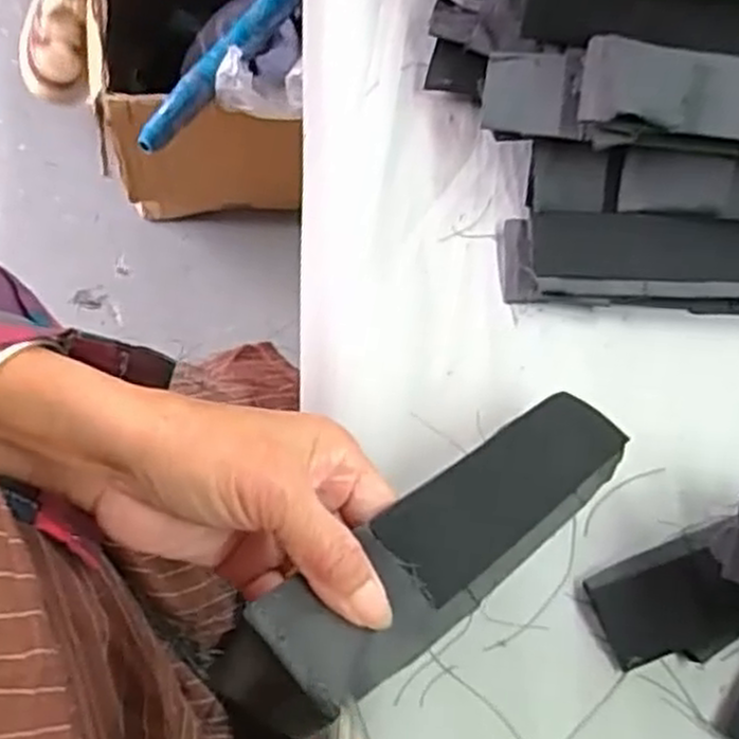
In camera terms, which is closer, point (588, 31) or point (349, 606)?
point (349, 606)

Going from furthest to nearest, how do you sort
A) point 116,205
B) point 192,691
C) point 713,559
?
point 116,205 > point 192,691 > point 713,559

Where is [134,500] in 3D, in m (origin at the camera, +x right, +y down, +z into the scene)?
(-0.080, 0.045, 0.272)

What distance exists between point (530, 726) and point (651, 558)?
0.097 meters

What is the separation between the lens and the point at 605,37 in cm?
43.3

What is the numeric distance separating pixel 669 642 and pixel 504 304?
7.17 inches

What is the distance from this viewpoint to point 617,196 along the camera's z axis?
0.444 metres

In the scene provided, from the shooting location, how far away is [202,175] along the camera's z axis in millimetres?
1119

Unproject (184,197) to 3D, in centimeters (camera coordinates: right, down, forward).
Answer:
(-26.8, -24.5, 118.2)

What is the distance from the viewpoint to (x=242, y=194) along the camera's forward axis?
118.0 cm

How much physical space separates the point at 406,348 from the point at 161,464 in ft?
0.610

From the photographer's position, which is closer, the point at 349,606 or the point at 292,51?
the point at 349,606

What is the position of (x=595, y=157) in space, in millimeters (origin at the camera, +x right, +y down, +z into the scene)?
(114, -107, 438)

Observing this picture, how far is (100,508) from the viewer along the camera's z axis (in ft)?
0.893

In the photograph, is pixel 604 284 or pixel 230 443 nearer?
pixel 230 443

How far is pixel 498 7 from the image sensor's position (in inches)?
18.20

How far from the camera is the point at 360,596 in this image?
26.5cm

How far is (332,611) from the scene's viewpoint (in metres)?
0.265

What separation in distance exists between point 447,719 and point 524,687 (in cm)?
3.9

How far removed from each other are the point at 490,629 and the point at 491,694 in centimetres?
2.9

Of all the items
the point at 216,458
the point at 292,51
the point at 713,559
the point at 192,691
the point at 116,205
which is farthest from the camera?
the point at 116,205

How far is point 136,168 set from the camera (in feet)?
3.597

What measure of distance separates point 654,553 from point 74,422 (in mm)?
273
